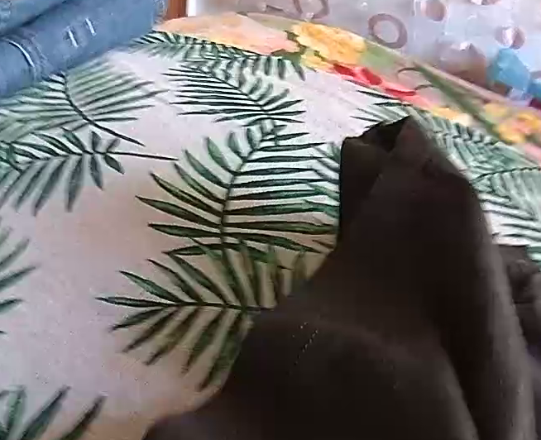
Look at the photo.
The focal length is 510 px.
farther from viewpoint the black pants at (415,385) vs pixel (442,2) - pixel (442,2)
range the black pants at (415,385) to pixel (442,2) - 77.6 inches
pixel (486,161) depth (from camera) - 11.0 inches
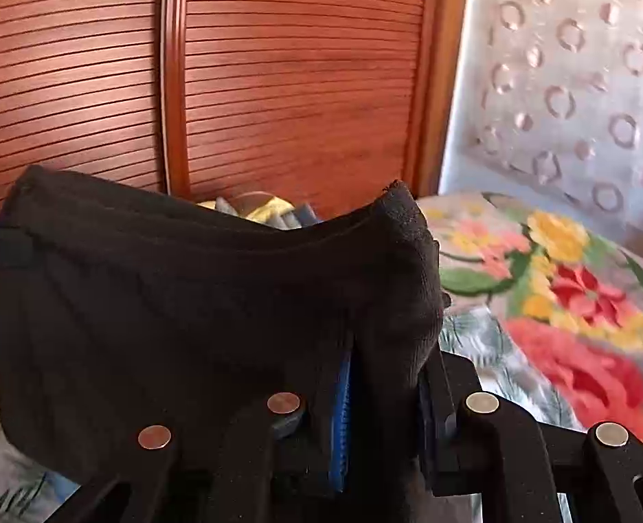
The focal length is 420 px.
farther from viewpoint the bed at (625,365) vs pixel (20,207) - the bed at (625,365)
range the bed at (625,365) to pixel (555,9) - 60.6 inches
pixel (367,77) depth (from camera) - 37.9 inches
